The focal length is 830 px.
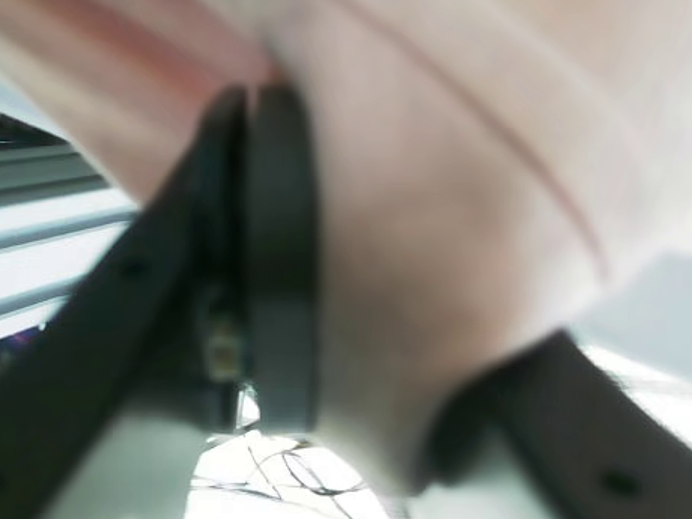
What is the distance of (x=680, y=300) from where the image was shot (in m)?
0.162

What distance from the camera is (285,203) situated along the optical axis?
0.092 metres

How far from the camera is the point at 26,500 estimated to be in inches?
2.31

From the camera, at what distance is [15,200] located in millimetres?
325

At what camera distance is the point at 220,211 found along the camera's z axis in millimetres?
96

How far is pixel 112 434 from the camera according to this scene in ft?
0.223

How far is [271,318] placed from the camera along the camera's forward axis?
9.3cm

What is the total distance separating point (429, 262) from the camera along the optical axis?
0.091 m
